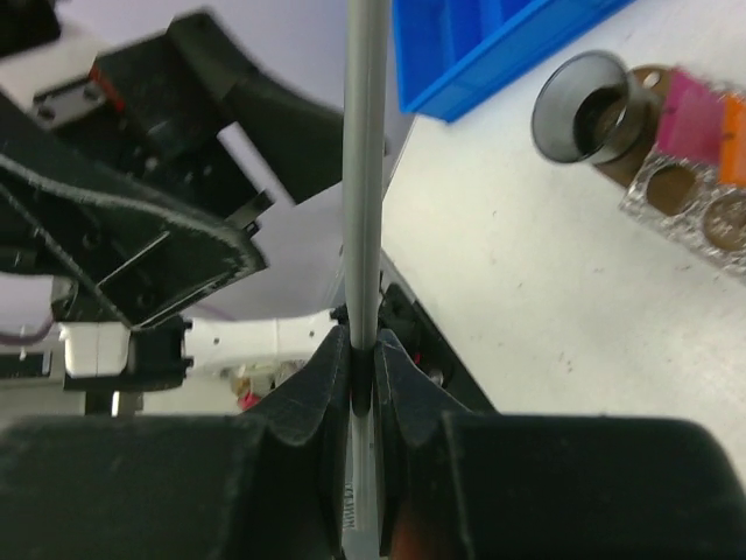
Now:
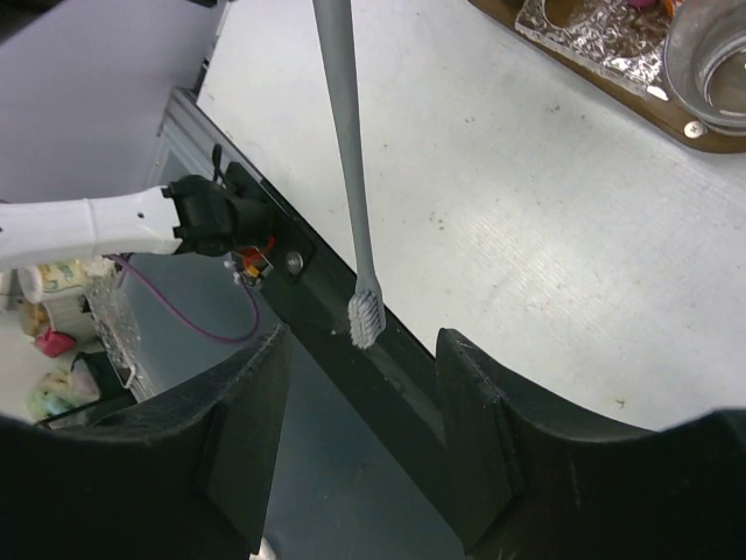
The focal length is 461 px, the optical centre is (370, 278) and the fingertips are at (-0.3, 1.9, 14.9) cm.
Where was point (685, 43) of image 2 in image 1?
out of view
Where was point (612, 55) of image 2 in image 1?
[713, 245]
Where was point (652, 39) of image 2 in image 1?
out of view
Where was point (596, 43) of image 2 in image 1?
[697, 233]
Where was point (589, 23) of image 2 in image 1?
[690, 213]
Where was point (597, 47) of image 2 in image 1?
[699, 236]
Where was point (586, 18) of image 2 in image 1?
[689, 207]
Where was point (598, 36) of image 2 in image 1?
[700, 225]
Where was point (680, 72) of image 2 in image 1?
out of view
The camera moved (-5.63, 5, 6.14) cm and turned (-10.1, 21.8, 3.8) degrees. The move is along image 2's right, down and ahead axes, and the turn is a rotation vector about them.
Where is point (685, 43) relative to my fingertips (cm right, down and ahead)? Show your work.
In image 1: out of view, so can't triangulate
Depth by eye: about 24.7 cm
Right of the camera: about 17.2 cm
Down from the camera: about -12.8 cm
Offset = (right, down, depth) - fingertips = (17.2, -12.8, 24.7) - (-0.3, 1.9, 14.9) = (17.5, -14.7, 9.8) cm
Is that point where the fingertips would close? no
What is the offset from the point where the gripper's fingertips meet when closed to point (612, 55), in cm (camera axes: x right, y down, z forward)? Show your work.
In image 1: (713, 245)
Lens distortion: small
With the camera's turn undone = (713, 245) rotated by (10.1, -21.8, -3.8) degrees = (493, 159)
Disparity in x = 493 - 612 = -119 px
Pixels from centre = 493 - 370 = 123 px
Depth = (focal length * move right - pixels from centre * move ahead) / disparity = (461 * (-5.63) - 123 * 6.14) / (-119) = (-2595.43 - 755.22) / (-119) = -3350.65 / (-119) = 28.2 cm
Right of the camera: about 15.0 cm
Down from the camera: about -13.8 cm
Offset = (right, down, depth) - fingertips = (15.0, -13.8, 28.2) - (-0.3, 1.9, 14.9) = (15.3, -15.7, 13.3) cm
Is that point where the fingertips would close? no
